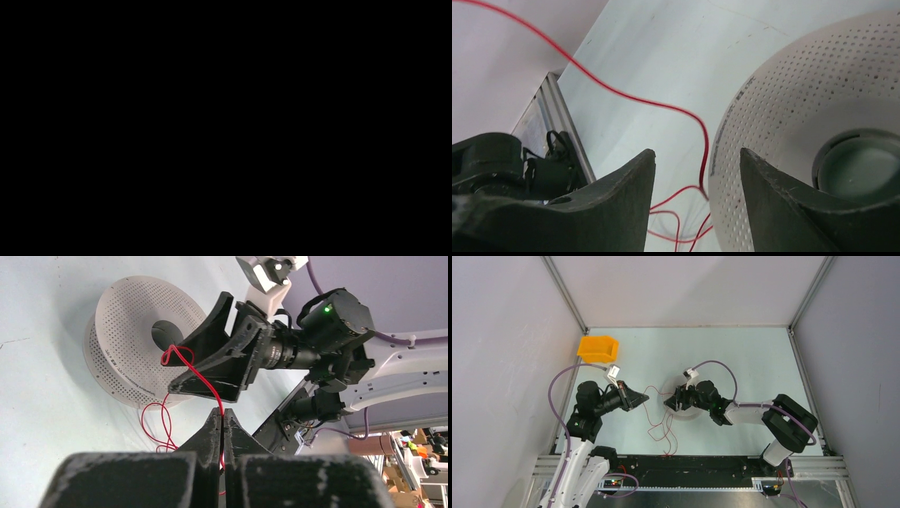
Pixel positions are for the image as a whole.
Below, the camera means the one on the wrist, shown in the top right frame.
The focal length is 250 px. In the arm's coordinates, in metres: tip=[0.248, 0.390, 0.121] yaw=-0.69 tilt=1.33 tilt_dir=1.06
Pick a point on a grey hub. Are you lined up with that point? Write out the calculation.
Grey hub: pixel (875, 162)
Going straight down, the gripper lands at: (727, 166)
Offset right in the image ≈ 0.087 m
Offset up in the image ≈ -0.008 m
Image right, in the arm's axes = (cos(yaw), sin(yaw)) = (cos(-0.69), sin(-0.69)) = (0.771, -0.637)
Image up, in the arm's axes = (-sin(yaw), cos(yaw)) = (0.637, 0.771)
Move = offset right · image right + offset up · image up = 0.087 · (0.771, -0.637) + (-0.008) · (0.637, 0.771) = (0.062, -0.062) m
Target = tip + move = (0.248, 0.390) + (0.062, -0.062) = (0.310, 0.328) m
Length of the move = √(0.062² + (-0.062)²) = 0.088 m
Lined up (within 0.02 m)? 0.088 ≥ 0.02, so no
